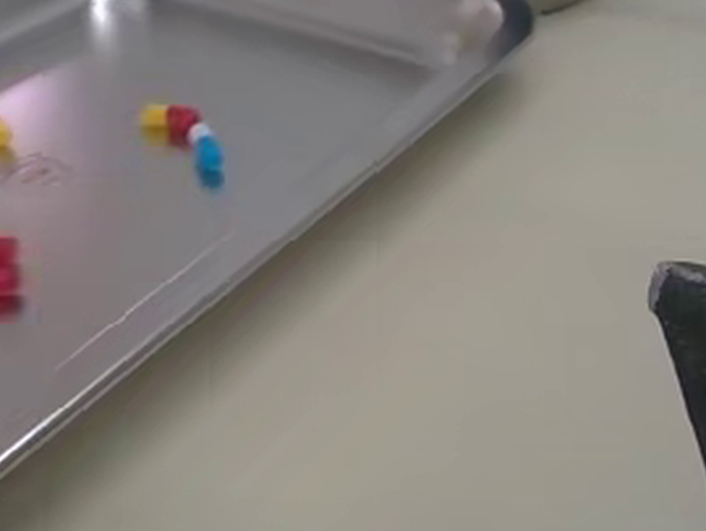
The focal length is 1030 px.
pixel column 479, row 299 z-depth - 10 in
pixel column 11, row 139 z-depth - 12 in
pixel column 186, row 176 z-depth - 11 in
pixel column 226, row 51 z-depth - 14 in
